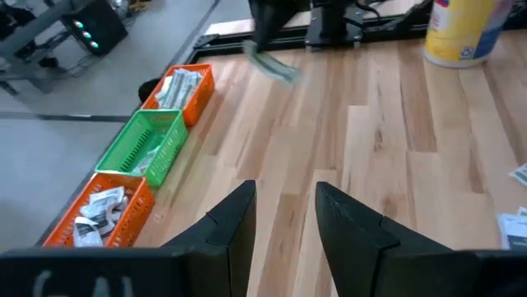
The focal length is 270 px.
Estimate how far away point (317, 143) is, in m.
0.45
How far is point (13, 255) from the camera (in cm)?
3.5
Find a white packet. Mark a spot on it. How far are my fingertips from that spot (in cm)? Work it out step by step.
Where the fingertips would meet: at (289, 197), depth ≈ 11.0 cm
White packet: at (86, 236), depth ≈ 38.5 cm
Ahead = object depth - fingertip depth = 38.5 - 11.0 = 27.5 cm
Right of the fingertips ≈ -27.0 cm
Down from the fingertips ≈ 10.6 cm
Distance = √(ahead² + right² + down²) = √(27.5² + (-27.0)² + 10.6²) = 40.0 cm
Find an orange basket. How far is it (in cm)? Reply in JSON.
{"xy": [103, 181], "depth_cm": 45.7}
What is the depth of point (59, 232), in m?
0.40
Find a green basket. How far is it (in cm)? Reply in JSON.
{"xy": [154, 128], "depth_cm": 55.8}
